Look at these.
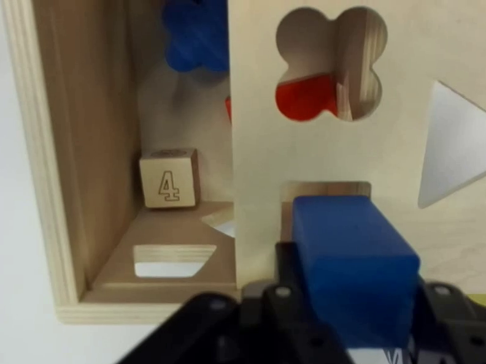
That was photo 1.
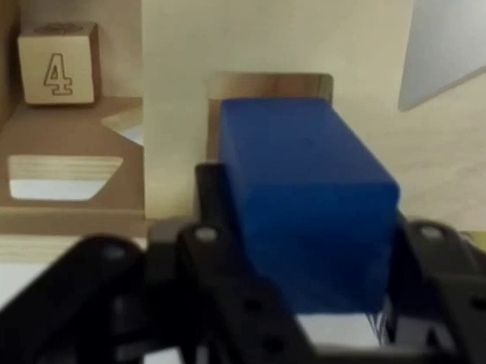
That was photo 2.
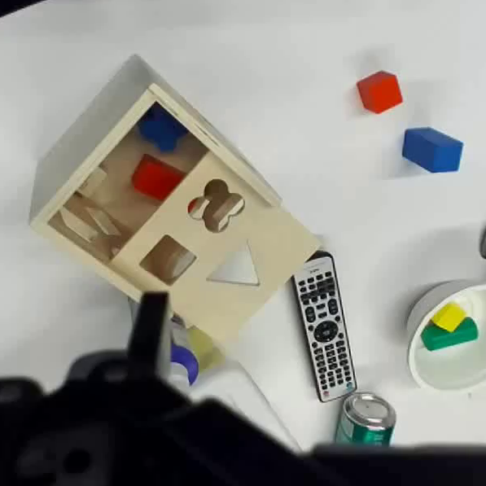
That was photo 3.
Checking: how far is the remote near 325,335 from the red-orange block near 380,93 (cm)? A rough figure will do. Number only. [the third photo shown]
28
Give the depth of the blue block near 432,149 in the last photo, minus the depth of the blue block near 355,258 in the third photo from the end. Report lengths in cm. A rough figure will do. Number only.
46
